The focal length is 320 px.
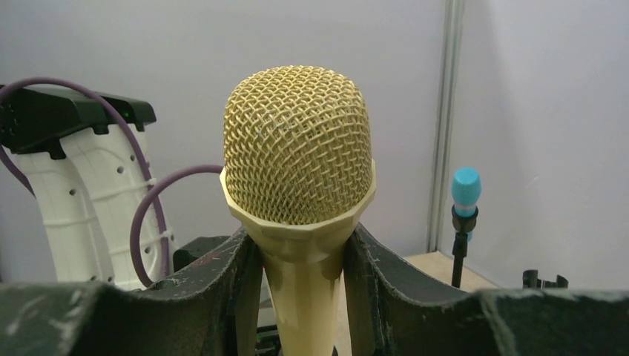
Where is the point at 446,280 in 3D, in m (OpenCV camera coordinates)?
(0.306, 0.233, 0.740)

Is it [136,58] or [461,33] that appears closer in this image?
[136,58]

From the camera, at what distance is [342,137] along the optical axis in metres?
0.091

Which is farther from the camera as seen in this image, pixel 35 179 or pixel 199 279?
pixel 35 179

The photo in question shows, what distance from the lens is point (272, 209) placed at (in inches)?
3.72

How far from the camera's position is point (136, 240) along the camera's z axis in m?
0.309

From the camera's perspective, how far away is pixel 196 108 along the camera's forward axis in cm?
66.6

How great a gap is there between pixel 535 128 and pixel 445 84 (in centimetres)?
26.4

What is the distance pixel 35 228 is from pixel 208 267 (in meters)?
0.752

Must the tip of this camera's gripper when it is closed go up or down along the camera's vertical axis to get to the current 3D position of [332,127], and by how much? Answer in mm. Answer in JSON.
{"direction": "up", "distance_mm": 35}

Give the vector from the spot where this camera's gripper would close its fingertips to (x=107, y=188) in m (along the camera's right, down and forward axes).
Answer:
(-0.197, -0.012, 0.160)

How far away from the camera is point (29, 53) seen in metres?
0.560

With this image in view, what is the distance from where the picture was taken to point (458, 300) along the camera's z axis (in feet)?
0.137

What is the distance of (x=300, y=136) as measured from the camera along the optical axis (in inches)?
3.40

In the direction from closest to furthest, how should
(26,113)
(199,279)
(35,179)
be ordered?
1. (199,279)
2. (26,113)
3. (35,179)

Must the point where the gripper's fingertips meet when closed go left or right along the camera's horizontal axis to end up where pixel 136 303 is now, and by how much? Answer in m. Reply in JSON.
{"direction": "left", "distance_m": 0.019}

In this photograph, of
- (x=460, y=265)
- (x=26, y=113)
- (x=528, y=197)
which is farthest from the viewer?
(x=528, y=197)

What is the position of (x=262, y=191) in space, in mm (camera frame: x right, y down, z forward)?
(-15, 3, 93)

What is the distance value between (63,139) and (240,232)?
0.285 meters

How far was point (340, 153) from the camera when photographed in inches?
3.59

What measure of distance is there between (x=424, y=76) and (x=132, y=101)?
714 mm

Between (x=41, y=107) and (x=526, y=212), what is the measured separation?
0.814 m

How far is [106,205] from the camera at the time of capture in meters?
0.314

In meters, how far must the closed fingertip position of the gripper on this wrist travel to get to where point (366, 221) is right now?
0.733

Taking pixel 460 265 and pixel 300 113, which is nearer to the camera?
pixel 300 113

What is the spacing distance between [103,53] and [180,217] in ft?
1.158

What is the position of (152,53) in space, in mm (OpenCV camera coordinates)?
(-316, -248, 620)
